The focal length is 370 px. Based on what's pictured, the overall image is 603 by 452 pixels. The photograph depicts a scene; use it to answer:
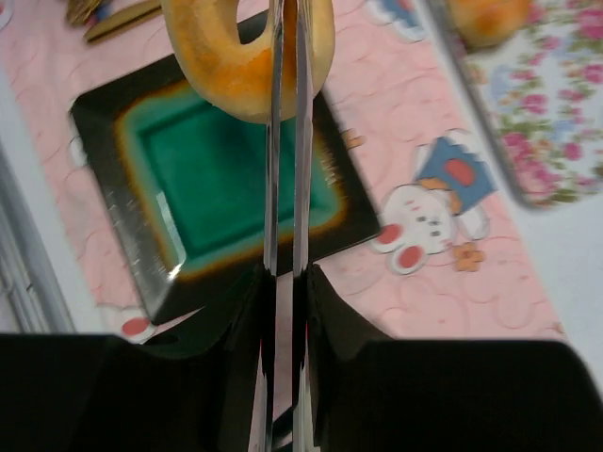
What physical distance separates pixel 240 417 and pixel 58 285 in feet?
1.121

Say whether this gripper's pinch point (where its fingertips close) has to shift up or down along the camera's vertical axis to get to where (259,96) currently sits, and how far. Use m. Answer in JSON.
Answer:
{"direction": "up", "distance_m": 0.082}

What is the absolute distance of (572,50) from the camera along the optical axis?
304mm

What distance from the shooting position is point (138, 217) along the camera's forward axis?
1.039ft

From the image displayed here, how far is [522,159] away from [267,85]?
24.1 centimetres

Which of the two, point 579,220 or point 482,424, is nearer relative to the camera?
point 482,424

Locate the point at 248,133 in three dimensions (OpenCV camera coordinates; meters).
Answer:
(-0.046, -0.084, 0.315)

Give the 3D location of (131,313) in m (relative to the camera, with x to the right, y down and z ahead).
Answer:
(-0.151, 0.073, 0.326)

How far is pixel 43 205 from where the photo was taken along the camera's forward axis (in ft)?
1.100

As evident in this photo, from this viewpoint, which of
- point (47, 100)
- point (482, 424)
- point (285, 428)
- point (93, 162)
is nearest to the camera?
point (482, 424)

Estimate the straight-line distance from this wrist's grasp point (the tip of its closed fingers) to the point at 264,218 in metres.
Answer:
0.161

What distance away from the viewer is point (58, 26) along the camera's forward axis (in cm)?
33.8

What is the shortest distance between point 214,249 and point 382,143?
6.66 inches

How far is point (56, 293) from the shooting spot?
1.091 ft

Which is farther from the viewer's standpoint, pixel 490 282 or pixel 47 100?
pixel 47 100

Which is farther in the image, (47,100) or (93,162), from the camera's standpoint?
(47,100)

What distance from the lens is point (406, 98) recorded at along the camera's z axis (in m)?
0.315

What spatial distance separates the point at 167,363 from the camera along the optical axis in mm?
37

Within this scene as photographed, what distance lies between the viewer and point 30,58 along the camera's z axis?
339 millimetres

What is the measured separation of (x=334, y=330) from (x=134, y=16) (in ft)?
1.209

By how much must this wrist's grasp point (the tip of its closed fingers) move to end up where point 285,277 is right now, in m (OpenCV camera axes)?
(-0.008, 0.022, 0.161)

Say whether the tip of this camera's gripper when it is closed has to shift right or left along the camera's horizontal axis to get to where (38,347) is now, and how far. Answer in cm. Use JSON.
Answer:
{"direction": "left", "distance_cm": 1.8}

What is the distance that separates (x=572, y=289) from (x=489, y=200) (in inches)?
3.99

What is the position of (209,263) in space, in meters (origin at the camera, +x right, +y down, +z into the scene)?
(-0.078, 0.027, 0.313)

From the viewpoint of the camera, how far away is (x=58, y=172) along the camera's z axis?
33.5cm

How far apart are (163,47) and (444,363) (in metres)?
0.374

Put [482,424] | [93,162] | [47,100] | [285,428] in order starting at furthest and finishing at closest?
[47,100]
[93,162]
[285,428]
[482,424]
